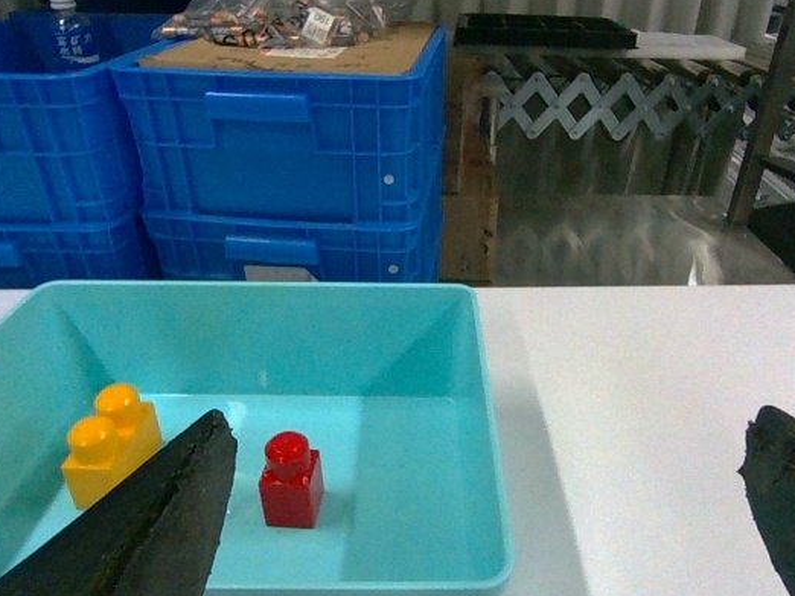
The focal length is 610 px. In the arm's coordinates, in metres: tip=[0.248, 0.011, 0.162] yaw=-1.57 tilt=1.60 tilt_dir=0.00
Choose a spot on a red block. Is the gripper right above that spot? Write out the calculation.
Red block: pixel (291, 480)
Where the gripper would land: below the image
Offset right in the image ≈ -0.087 m
Offset up in the image ≈ 0.177 m
Image right, in the arm's axes = (cos(yaw), sin(yaw)) = (cos(-1.57), sin(-1.57)) = (0.001, -1.000)
Image up, in the arm's axes = (-sin(yaw), cos(yaw)) = (1.000, 0.001)
Move = offset right × image right + offset up × image up = -0.087 × (0.001, -1.000) + 0.177 × (1.000, 0.001) = (0.177, 0.087) m
Goal = tip + move = (0.248, 0.011) + (0.177, 0.087) = (0.425, 0.098) m
Length of the move = √(0.177² + 0.087²) = 0.197 m
Lined up (within 0.02 m)? 0.197 ≥ 0.02, so no
